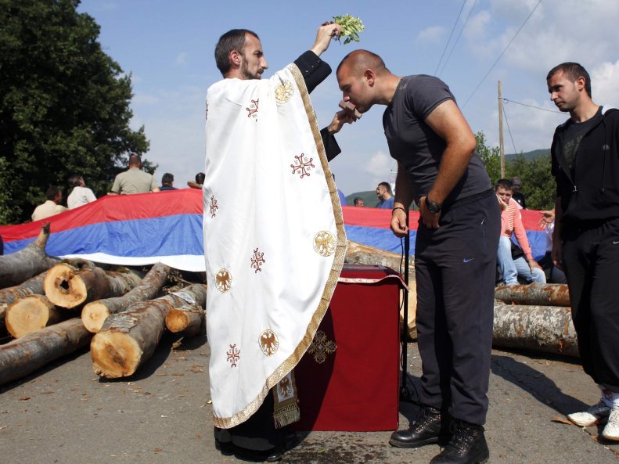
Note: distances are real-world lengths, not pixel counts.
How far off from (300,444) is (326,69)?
208 cm

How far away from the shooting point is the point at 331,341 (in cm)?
336

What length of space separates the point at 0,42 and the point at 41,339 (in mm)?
23223

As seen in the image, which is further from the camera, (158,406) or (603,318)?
(158,406)

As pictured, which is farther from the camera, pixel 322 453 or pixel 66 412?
pixel 66 412

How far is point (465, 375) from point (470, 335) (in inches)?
8.1

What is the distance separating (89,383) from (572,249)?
3.80m

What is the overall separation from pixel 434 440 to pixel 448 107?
1.82 m

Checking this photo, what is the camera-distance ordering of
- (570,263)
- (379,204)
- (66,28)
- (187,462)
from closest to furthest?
(187,462) < (570,263) < (379,204) < (66,28)

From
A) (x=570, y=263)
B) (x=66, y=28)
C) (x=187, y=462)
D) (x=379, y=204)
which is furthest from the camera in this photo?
(x=66, y=28)

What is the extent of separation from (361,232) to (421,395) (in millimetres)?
6236

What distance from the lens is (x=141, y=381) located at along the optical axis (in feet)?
15.6

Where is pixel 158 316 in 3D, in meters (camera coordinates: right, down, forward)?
(-1.43, 0.80, 5.43)

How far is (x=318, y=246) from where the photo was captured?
3011 millimetres

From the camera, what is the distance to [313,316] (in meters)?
2.98

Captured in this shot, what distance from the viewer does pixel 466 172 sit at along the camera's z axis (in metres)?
3.11

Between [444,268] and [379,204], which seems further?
[379,204]

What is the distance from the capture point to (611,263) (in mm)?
3388

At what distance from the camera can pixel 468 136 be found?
9.43 ft

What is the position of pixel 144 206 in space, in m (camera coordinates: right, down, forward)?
(-2.50, -0.38, 8.68)

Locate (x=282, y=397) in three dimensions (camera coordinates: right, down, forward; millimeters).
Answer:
(-149, 902, 3141)

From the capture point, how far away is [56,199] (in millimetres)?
10463

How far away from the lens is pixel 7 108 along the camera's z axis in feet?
81.3
